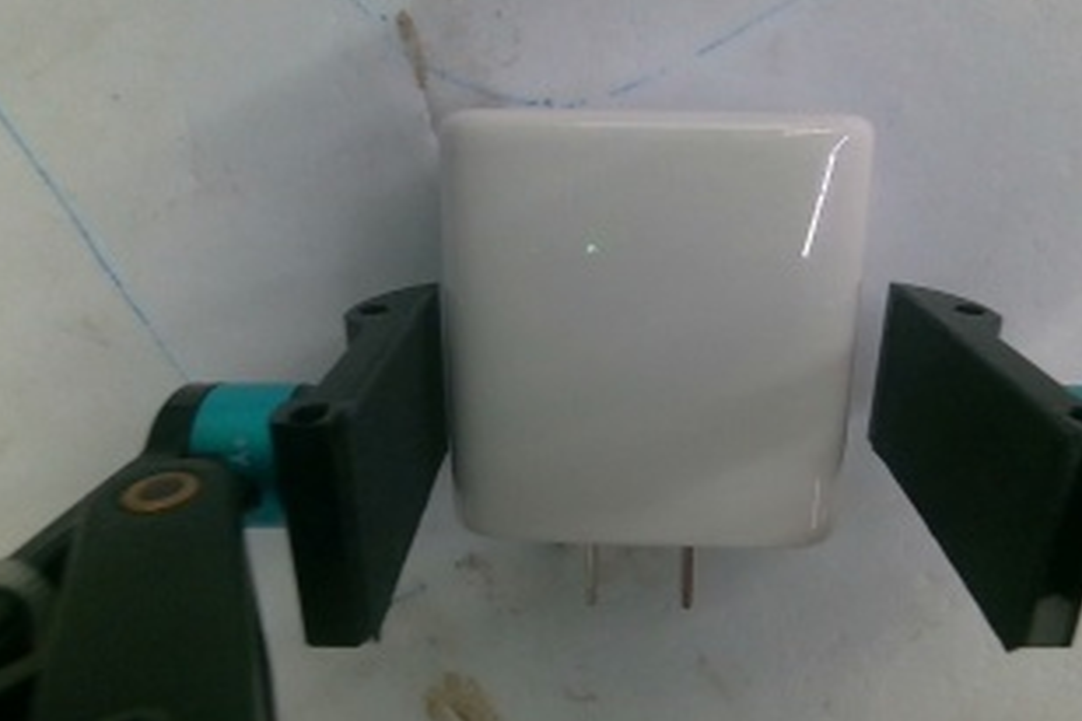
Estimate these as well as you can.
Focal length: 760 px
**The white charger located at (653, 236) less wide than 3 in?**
Yes

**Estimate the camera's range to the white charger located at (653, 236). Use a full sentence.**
The camera is separated from the white charger located at (653, 236) by 2.9 in.

